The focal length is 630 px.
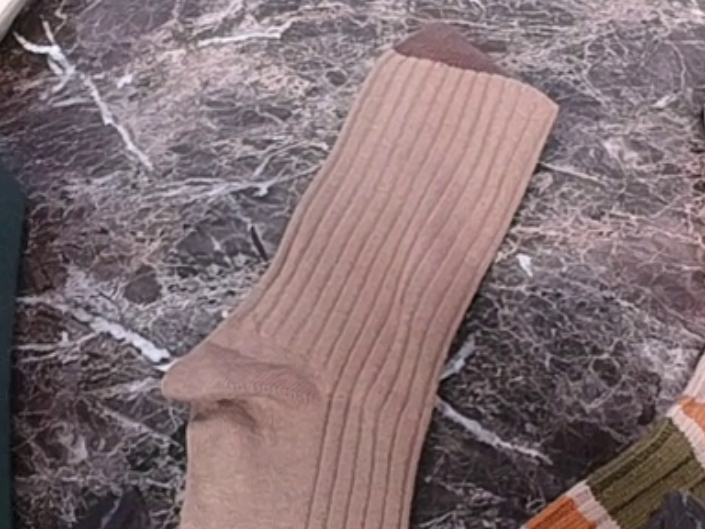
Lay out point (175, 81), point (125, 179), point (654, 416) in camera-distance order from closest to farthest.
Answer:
point (654, 416) < point (125, 179) < point (175, 81)

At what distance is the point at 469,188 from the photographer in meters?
0.230

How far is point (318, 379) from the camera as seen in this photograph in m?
0.212

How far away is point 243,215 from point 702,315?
17.8 cm

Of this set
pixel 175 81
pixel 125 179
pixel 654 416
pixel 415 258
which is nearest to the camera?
pixel 654 416

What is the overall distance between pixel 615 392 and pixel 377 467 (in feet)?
0.275

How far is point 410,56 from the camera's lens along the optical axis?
24.9 cm

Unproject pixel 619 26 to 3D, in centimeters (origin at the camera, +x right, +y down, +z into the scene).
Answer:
(12.3, -11.4, 26.4)

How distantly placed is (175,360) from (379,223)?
91 millimetres

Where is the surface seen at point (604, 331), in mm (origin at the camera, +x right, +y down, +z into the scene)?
(87, 22, 205)

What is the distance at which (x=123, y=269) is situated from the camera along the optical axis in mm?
244

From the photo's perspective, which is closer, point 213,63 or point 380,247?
point 380,247

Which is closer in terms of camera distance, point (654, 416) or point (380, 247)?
point (654, 416)

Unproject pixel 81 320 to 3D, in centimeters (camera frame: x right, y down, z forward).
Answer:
(-10.9, 2.1, 23.7)

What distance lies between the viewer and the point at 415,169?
0.237m

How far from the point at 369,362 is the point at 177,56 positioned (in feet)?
0.605

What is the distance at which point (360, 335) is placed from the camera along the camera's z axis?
0.216 metres

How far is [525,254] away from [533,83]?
0.271 ft

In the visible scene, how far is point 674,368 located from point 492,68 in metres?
0.131

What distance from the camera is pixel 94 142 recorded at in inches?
10.89

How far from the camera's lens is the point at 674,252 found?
0.699 ft

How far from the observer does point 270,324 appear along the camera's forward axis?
0.730 feet

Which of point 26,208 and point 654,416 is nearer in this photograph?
point 654,416
